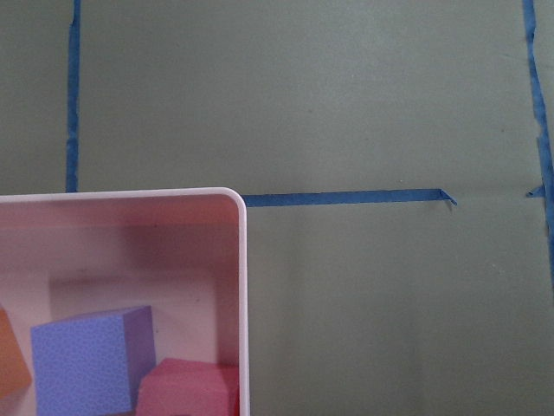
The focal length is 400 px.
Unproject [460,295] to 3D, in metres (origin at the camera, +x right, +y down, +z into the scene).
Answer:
(0.148, 0.071, 0.323)

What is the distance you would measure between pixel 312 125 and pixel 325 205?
0.230 feet

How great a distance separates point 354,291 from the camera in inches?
12.79

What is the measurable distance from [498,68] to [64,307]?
41.5 centimetres

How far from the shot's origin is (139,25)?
0.355m

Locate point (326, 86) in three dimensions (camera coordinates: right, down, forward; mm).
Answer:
(42, -104, 345)

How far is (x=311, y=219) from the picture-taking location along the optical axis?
0.332 metres

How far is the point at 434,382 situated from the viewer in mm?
316

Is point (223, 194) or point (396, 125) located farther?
point (396, 125)

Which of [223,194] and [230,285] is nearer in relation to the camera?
[223,194]

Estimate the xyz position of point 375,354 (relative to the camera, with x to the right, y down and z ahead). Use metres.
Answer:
(0.077, 0.117, 0.319)

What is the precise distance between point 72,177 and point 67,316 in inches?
4.54

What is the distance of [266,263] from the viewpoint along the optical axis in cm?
32.8

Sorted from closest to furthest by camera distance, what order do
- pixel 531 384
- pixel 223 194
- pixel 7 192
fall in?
1. pixel 223 194
2. pixel 531 384
3. pixel 7 192

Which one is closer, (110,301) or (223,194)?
(223,194)

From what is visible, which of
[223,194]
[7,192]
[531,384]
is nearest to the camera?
[223,194]

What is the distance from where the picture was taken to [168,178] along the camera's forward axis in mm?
338

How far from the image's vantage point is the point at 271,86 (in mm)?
346

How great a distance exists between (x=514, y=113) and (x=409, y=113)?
3.51 inches

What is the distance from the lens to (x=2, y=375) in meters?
0.293

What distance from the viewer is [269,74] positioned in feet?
1.141

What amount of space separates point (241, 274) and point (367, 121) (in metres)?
0.185
